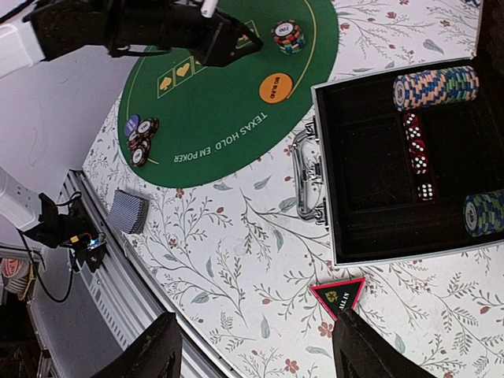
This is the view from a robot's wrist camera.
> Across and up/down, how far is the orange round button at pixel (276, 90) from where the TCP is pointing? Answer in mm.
31 millimetres to the right and 59 millimetres up, then it's aligned.
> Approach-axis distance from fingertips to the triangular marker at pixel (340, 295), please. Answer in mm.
118 millimetres ahead.
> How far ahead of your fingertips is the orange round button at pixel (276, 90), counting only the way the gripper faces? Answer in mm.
313 millimetres forward.
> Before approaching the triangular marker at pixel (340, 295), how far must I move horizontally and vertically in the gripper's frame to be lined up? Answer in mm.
The in-plane displacement from the gripper axis to the triangular marker at pixel (340, 295) amounts to 89 millimetres to the right and 121 millimetres down.
